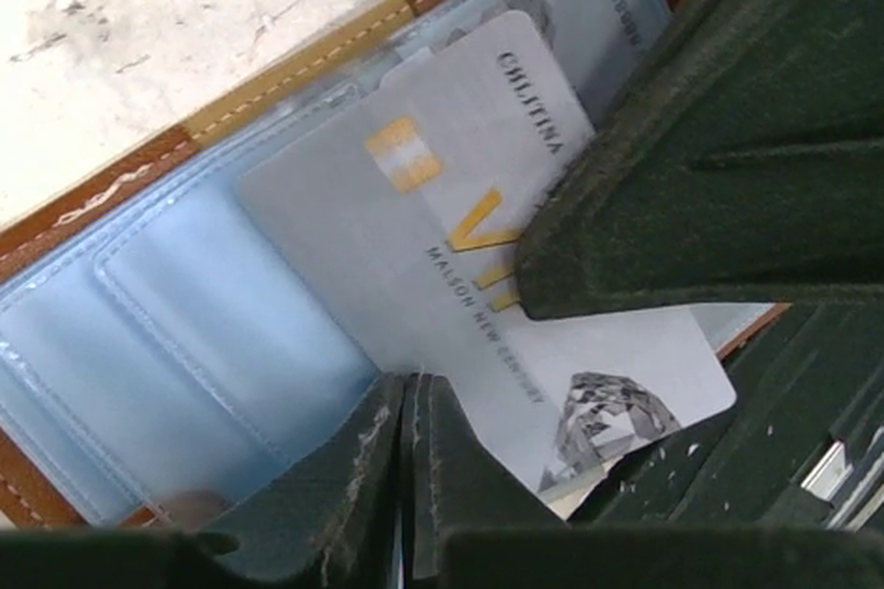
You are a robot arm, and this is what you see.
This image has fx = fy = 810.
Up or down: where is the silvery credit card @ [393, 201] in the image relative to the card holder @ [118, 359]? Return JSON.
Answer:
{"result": "up"}
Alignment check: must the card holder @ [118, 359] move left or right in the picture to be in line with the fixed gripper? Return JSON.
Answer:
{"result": "right"}
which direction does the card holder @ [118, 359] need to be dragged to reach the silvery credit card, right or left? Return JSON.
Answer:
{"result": "right"}
